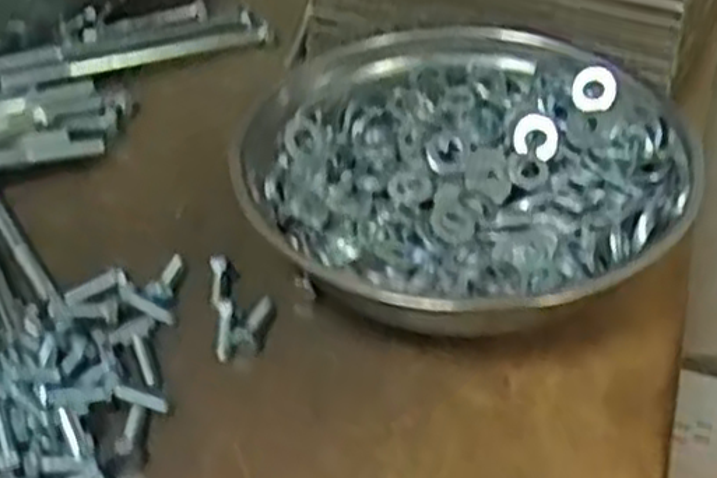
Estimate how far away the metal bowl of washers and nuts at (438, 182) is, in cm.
49.8
